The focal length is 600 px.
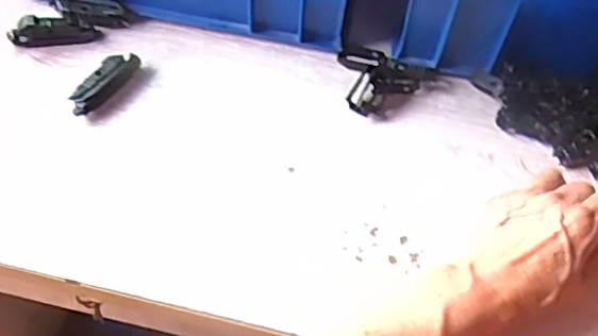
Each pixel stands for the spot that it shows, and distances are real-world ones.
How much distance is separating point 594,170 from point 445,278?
0.209 metres

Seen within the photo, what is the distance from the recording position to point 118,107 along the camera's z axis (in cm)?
53.3

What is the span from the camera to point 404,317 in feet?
1.202

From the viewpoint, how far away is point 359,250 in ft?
1.512

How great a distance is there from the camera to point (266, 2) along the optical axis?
21.76 inches

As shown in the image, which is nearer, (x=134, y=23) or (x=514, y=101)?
(x=514, y=101)

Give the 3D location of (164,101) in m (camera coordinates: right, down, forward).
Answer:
(-0.123, -0.061, 0.542)

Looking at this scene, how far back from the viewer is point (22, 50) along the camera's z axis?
56.0 centimetres

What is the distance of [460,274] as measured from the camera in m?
0.400

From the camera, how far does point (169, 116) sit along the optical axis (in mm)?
536

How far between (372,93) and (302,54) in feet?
0.274

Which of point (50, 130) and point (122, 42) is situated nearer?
point (50, 130)

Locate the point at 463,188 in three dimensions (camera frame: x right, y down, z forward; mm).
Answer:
(138, 17, 500)

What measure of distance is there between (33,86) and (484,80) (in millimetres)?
409

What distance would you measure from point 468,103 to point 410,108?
5.7 centimetres

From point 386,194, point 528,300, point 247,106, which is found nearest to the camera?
point 528,300

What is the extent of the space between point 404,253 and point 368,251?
2.8 centimetres

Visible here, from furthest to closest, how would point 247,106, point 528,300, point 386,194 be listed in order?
point 247,106 → point 386,194 → point 528,300

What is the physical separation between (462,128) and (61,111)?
35.7 cm

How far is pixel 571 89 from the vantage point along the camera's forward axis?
0.522m

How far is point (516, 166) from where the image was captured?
0.516 meters

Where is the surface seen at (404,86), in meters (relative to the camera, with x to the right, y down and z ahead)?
(0.098, -0.076, 0.553)

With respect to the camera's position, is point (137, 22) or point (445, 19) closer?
point (445, 19)
